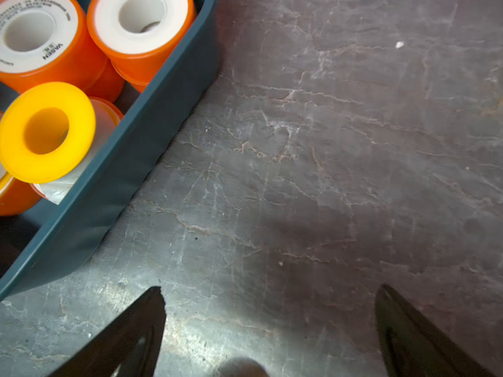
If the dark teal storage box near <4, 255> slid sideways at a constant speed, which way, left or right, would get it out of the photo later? right
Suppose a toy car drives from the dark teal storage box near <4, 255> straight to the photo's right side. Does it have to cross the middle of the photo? yes
